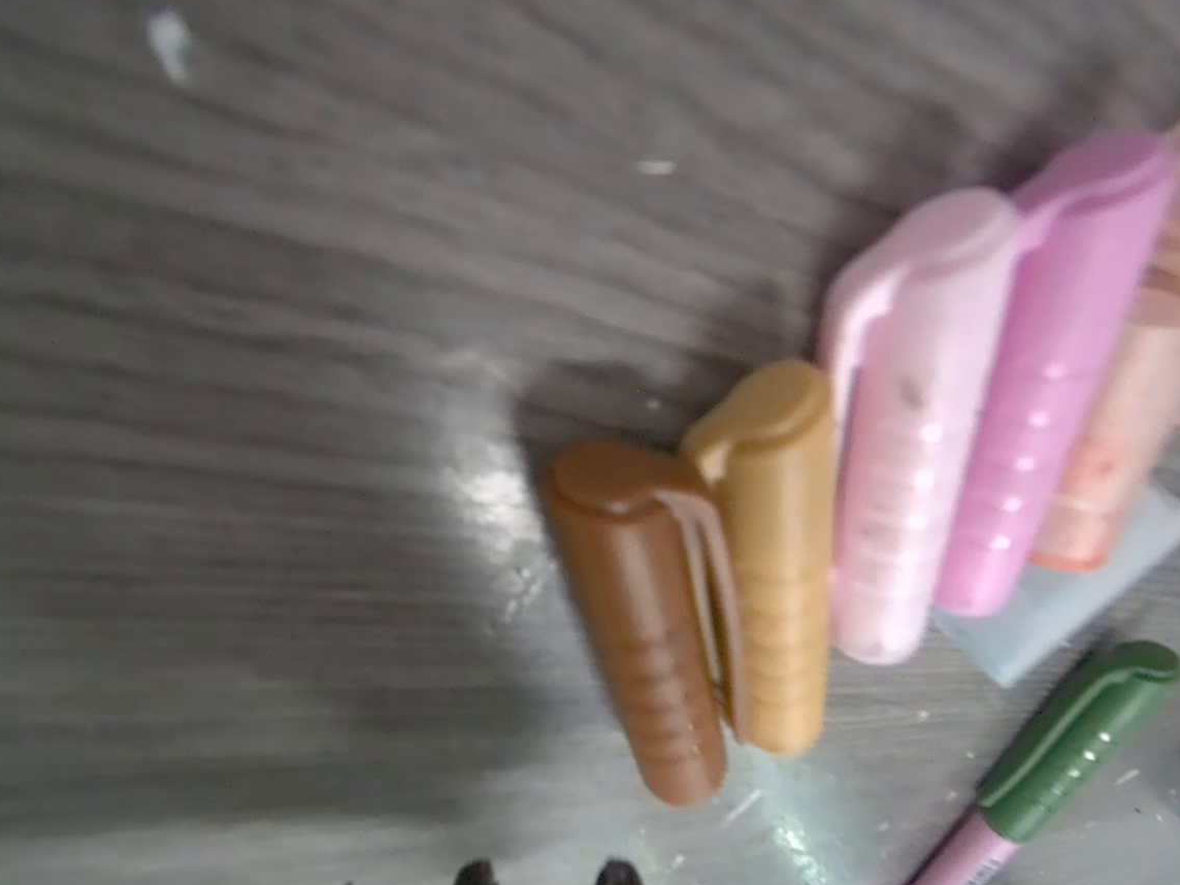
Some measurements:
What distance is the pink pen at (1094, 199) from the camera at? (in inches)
Depth: 2.7 inches.
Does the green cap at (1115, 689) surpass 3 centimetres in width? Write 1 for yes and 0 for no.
0
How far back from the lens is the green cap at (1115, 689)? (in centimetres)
About 15.3 centimetres from the camera.
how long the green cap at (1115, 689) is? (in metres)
Around 0.058 metres, longest side.
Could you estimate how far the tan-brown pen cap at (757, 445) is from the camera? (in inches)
I'd estimate 2.7 inches.
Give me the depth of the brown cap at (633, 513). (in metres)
0.065 metres from the camera.
